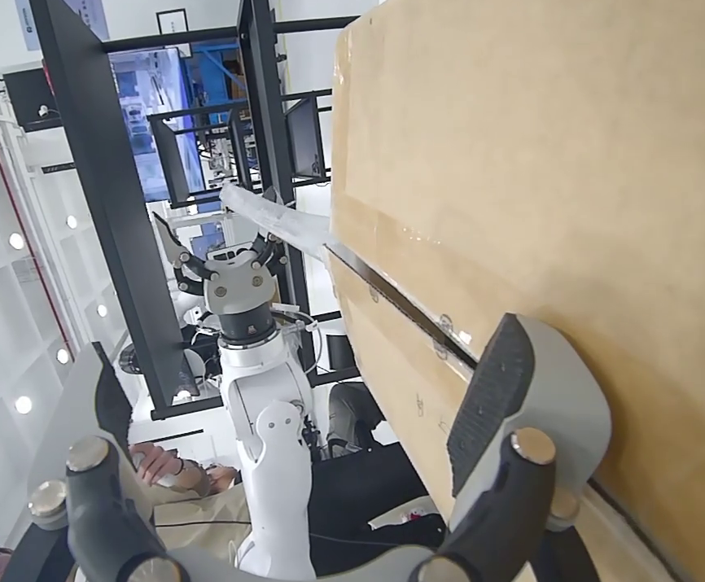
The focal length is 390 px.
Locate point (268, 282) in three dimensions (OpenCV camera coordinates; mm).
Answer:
(-84, -5, 391)

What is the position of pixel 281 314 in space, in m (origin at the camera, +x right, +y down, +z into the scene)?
(-0.077, 0.030, 0.425)

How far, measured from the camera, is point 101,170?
65.6 centimetres

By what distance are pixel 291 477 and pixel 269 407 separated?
0.284ft

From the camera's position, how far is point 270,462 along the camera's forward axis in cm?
41.7

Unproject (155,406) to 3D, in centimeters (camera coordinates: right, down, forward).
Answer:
(-38.9, 23.5, 74.5)

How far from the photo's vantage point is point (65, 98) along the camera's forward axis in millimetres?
577

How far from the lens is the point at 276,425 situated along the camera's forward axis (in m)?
0.414

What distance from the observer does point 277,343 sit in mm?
410

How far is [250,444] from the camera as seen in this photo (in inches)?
16.62

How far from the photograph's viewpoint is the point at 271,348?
0.406 meters

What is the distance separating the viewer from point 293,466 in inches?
16.77

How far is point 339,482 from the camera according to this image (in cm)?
80.1
